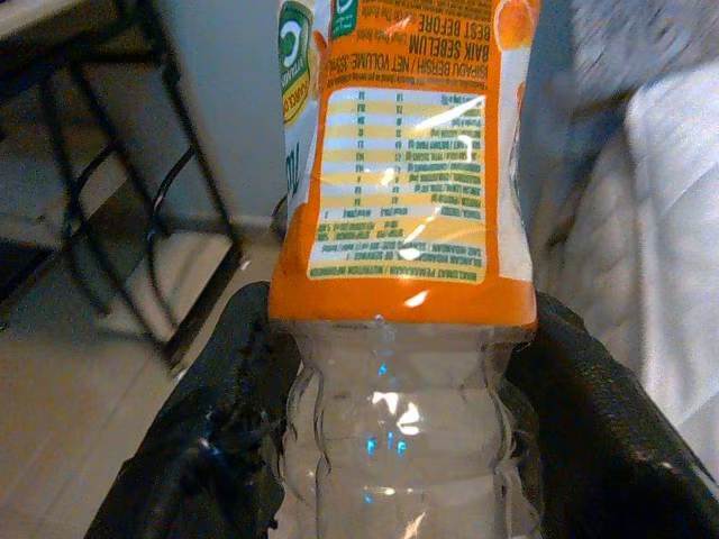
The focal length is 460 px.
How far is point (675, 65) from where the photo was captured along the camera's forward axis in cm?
48.3

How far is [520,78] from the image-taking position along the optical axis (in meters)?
0.073

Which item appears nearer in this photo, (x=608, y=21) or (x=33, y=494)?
(x=608, y=21)

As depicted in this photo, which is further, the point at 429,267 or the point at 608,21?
the point at 608,21

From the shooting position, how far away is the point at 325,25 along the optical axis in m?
0.071

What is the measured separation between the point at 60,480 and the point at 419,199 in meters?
1.066

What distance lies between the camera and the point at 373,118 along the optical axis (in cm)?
6.8

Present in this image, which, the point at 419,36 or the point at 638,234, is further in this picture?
the point at 638,234

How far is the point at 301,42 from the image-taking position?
7.4cm

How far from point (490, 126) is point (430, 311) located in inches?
1.20

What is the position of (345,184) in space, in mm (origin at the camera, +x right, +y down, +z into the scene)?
(-2, -12, 67)

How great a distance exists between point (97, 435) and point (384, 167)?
104.8cm

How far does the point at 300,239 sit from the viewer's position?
2.63 inches

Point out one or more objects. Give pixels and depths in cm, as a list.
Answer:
- bottle [404, 168]: 6.7 cm

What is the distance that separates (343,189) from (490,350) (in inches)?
1.28

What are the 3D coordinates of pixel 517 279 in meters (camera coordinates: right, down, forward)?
(0.023, 0.002, 0.068)

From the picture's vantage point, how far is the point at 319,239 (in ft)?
0.215

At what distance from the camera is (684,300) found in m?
0.353
